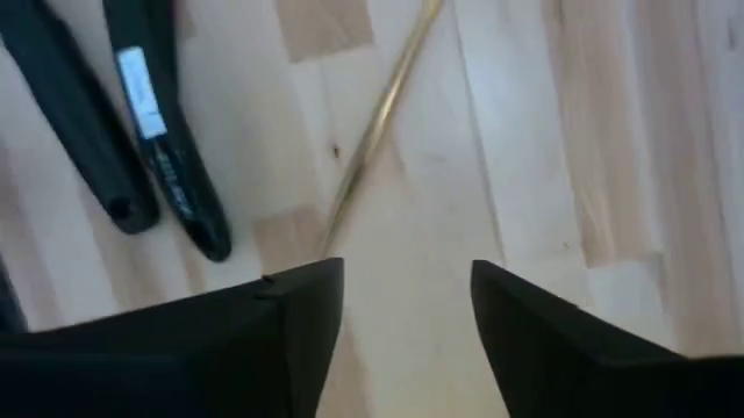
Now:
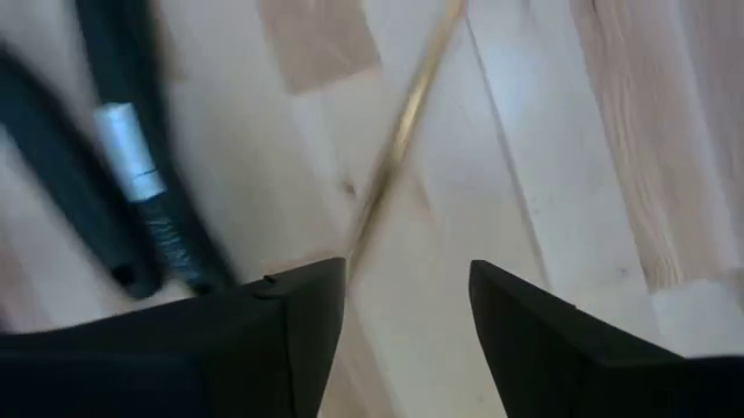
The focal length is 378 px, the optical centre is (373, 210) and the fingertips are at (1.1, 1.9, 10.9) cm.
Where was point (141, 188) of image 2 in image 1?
[145, 126]
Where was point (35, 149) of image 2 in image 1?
[42, 82]
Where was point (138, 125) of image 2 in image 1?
[146, 69]
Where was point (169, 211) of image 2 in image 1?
[169, 150]
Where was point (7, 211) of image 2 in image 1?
[8, 137]
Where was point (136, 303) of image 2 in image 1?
[129, 237]
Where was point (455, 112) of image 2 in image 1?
[435, 94]
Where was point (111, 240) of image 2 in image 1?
[111, 173]
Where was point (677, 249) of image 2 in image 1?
[612, 231]
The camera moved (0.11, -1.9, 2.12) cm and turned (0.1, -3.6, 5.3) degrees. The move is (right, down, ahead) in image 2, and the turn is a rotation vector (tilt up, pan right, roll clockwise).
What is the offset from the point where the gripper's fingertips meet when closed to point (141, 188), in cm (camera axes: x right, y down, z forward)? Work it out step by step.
Same point in image 1: (145, 126)
Lens distortion: small
Corrected for the turn = (145, 126) rotated by (-0.1, 3.6, -5.3) degrees = (170, 149)
Parallax in y = 149 - 188 = -39 px
Pixels from centre = 149 - 210 = -61 px
Depth = (focal length * move down - pixels from centre * move ahead) / parallax = (378 * (-1.9) - (-61) * 2.12) / (-39) = (-718.2 - (-129.32)) / (-39) = -588.88 / (-39) = 15.1 cm
Right of the camera = (x - centre x) * depth / focal length = (141 - 373) * 15.1 / 378 = -9.3 cm
Down from the camera = (y - centre y) * depth / focal length = (188 - 210) * 15.1 / 378 = -0.9 cm
From the fingertips = (right, down, depth) - fingertips = (-9.3, -0.9, 15.1) - (1.1, 1.9, 10.9) = (-10.4, -2.8, 4.2) cm
Would closing now pinch that exact spot? no
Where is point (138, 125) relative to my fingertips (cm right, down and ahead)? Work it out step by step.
Same point in image 1: (146, 69)
Lens distortion: small
Corrected for the turn = (146, 69) rotated by (-0.1, 3.6, -5.3) degrees = (166, 94)
Parallax in y = 94 - 125 = -31 px
Pixels from centre = 94 - 210 = -116 px
Depth = (focal length * move down - pixels from centre * move ahead) / parallax = (378 * (-1.9) - (-116) * 2.12) / (-31) = (-718.2 - (-245.92)) / (-31) = -472.28 / (-31) = 15.2 cm
Right of the camera = (x - centre x) * depth / focal length = (138 - 373) * 15.2 / 378 = -9.4 cm
Down from the camera = (y - centre y) * depth / focal length = (125 - 210) * 15.2 / 378 = -3.4 cm
From the fingertips = (right, down, depth) - fingertips = (-9.4, -3.4, 15.2) - (1.1, 1.9, 10.9) = (-10.5, -5.3, 4.3) cm
Would closing now pinch that exact spot? no
